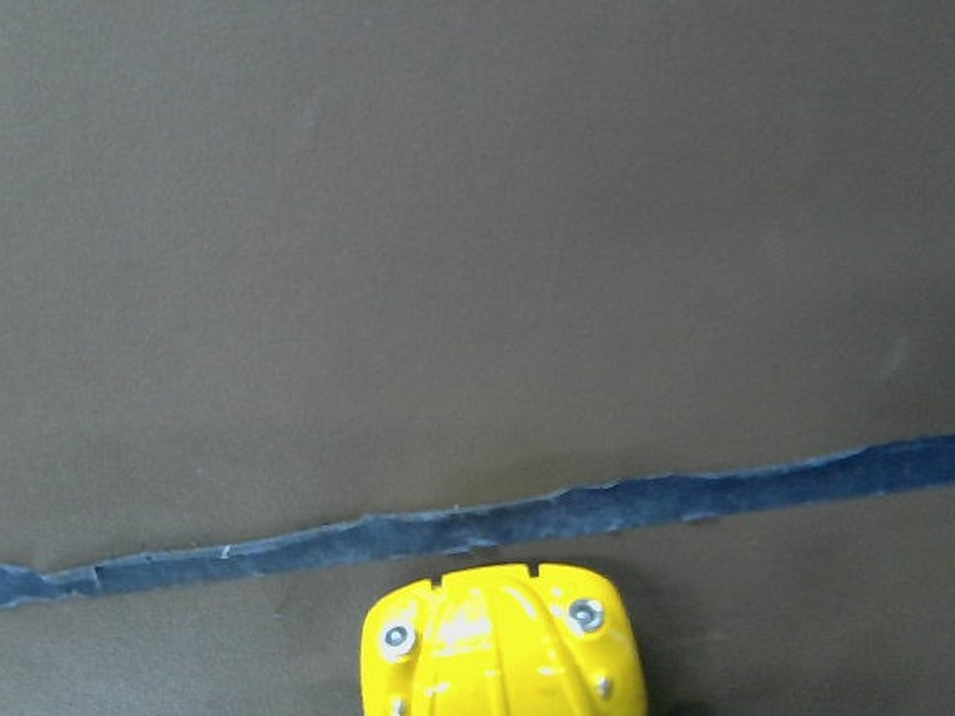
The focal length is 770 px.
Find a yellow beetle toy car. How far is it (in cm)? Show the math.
Pixel: (503, 640)
Edge pixels: (362, 639), (634, 639)
Apparent size = 634 − 362 = 272 px
Physical size ≈ 4.6 cm
Distance = focal length × physical size / apparent size = 770 × 4.6 / 272 = 13.0 cm
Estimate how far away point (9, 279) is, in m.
0.139
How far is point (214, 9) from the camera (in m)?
0.128
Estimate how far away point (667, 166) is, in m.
0.128
